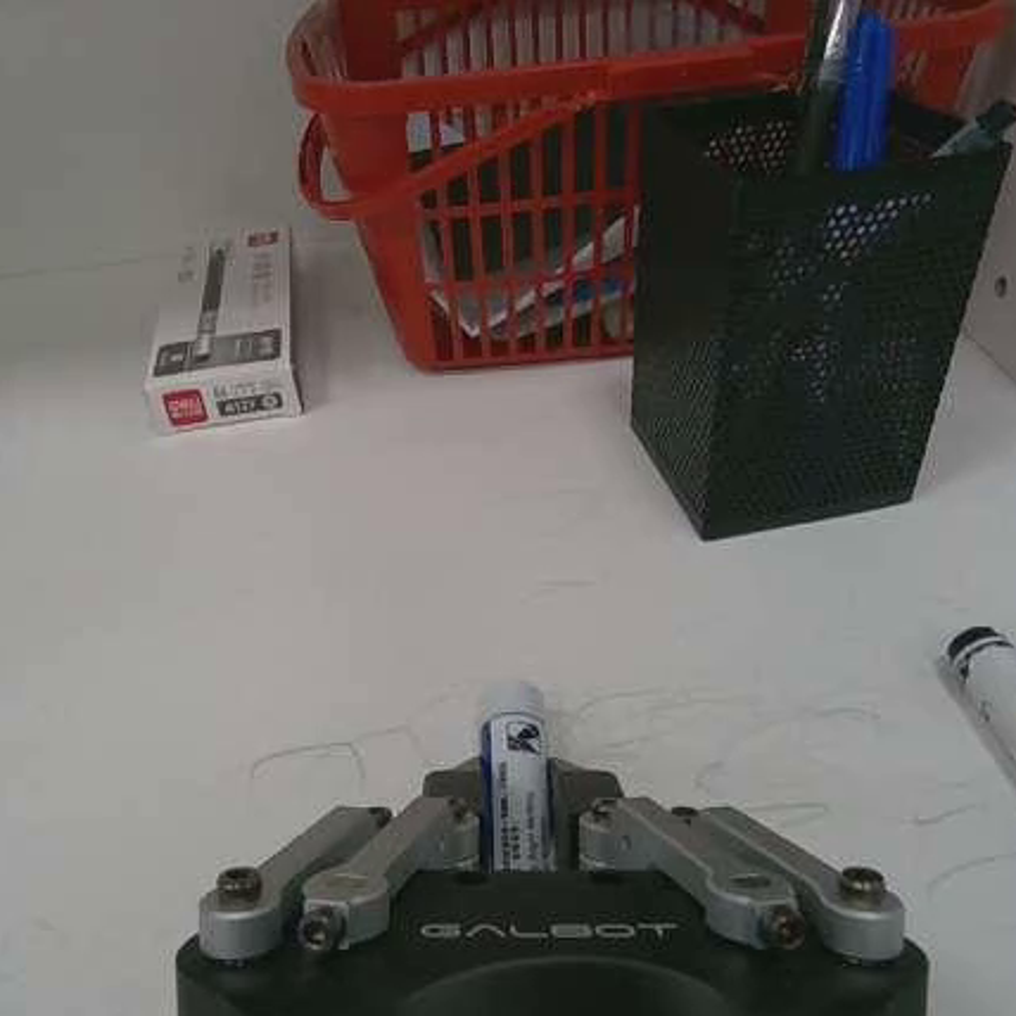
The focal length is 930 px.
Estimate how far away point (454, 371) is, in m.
0.385
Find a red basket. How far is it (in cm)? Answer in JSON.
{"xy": [506, 191], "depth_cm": 32.1}
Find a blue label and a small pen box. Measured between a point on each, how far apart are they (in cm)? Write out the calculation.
Blue label: at (511, 732), depth ~ 21.0 cm
Small pen box: at (224, 362), depth ~ 36.2 cm
Offset across the image ~ 15.9 cm
Depth offset = 36.2 - 21.0 = 15.2 cm
Straight-line distance = sqrt(offset across the image**2 + depth offset**2) = sqrt(15.9**2 + 15.2**2) = 22.0 cm
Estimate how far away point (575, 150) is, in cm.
31.4
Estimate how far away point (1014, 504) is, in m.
0.294
